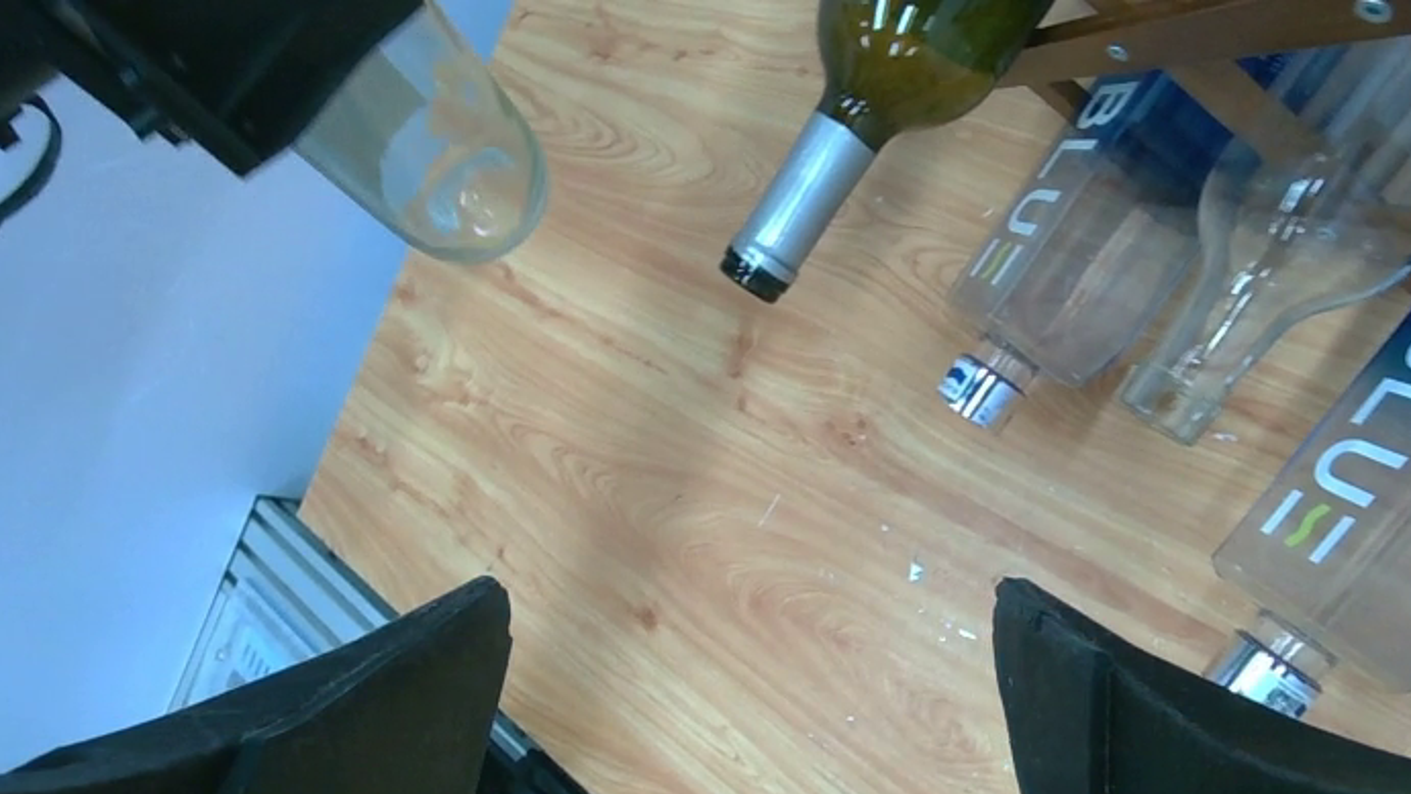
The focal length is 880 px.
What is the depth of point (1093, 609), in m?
0.42
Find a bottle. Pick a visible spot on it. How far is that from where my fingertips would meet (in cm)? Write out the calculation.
Where the fingertips would meet: at (748, 600), depth ≈ 14.9 cm
Bottle: at (415, 141), depth ≈ 34.3 cm
Forward = object depth - fingertip depth = 34.3 - 14.9 = 19.4 cm
Right of the fingertips ≈ -13.9 cm
Down from the fingertips ≈ -15.4 cm
Distance = √(forward² + right² + down²) = √(19.4² + (-13.9)² + (-15.4)²) = 28.4 cm
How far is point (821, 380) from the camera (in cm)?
49.7
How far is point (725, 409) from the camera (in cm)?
52.6
